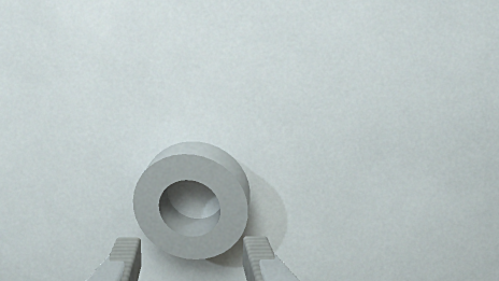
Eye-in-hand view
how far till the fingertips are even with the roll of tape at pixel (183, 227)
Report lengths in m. 0.098 m
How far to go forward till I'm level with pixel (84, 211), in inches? 4.8 in
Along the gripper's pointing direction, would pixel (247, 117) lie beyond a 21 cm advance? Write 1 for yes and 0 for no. 0
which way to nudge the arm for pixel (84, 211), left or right Left
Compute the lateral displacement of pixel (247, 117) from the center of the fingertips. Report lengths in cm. Right 2.9 cm
